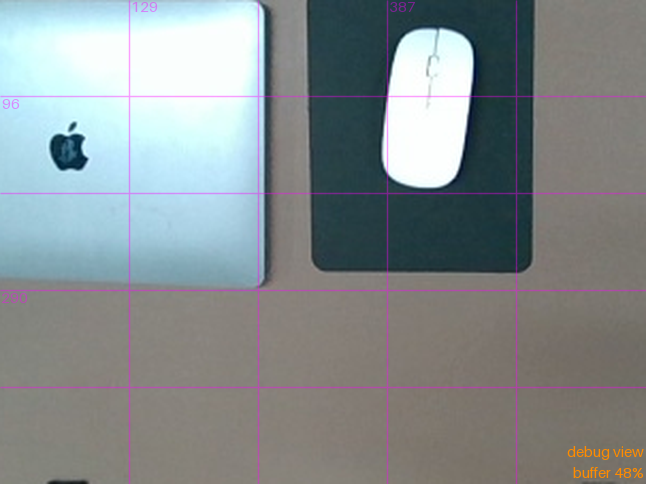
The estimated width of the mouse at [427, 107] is fifty-eight millimetres.
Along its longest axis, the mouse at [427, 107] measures one hundred fifteen millimetres.
